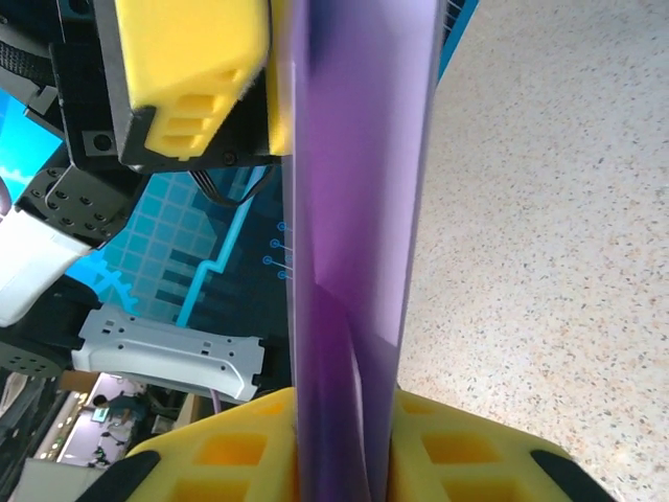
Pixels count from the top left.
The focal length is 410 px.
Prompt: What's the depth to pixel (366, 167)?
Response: 6.2 centimetres

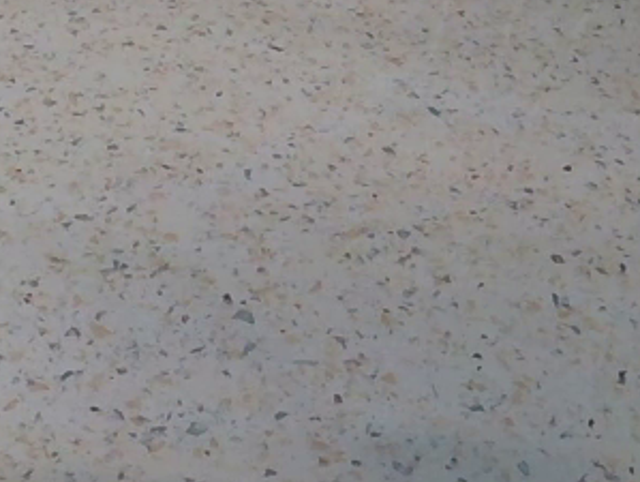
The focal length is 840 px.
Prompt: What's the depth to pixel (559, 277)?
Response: 24.1 centimetres

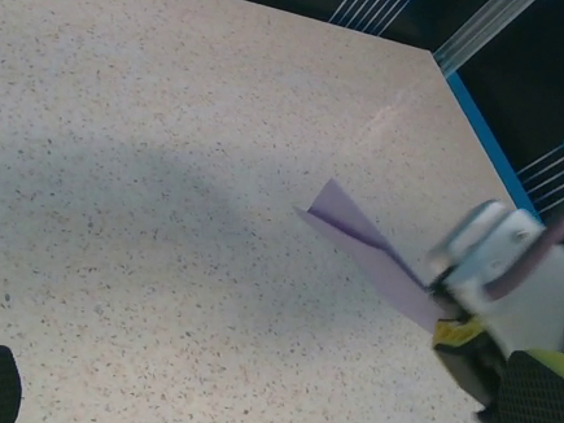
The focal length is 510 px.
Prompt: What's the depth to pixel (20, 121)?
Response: 41.3 centimetres

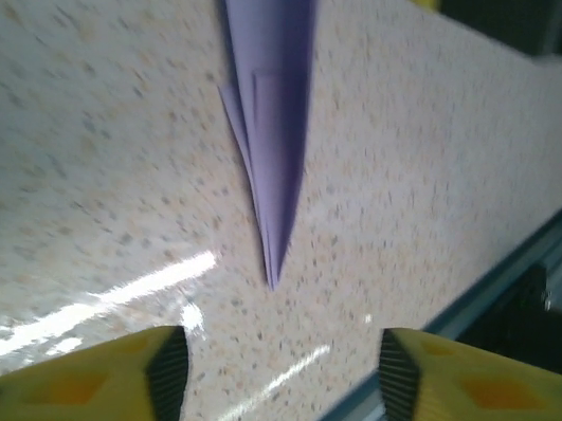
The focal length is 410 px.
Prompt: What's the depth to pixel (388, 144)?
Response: 24.8 centimetres

